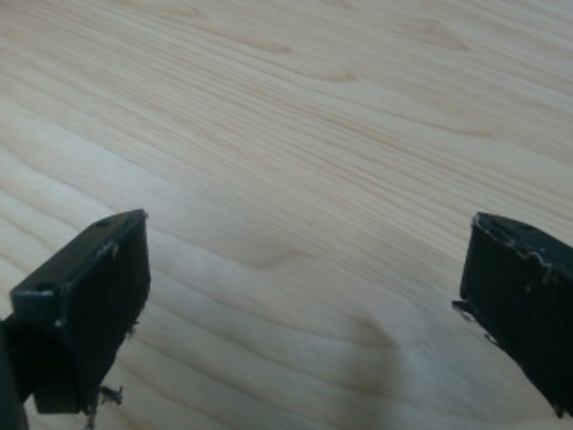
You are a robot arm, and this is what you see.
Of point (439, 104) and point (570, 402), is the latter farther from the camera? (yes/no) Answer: No.
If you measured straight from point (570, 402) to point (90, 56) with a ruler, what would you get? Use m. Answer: Approximately 0.190 meters.
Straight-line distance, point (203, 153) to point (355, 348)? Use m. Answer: Roughly 0.086 meters in a straight line.
